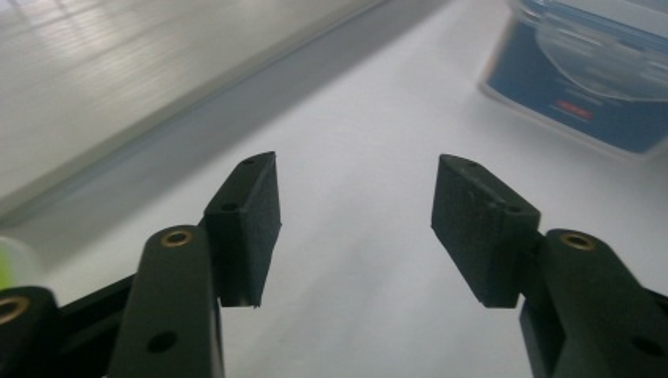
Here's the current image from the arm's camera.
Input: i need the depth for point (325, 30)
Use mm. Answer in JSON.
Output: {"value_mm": 256}
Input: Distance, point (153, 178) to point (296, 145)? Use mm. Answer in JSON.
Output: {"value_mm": 79}
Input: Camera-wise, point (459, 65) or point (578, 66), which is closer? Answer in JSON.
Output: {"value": "point (578, 66)"}
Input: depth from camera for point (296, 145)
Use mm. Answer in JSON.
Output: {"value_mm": 200}
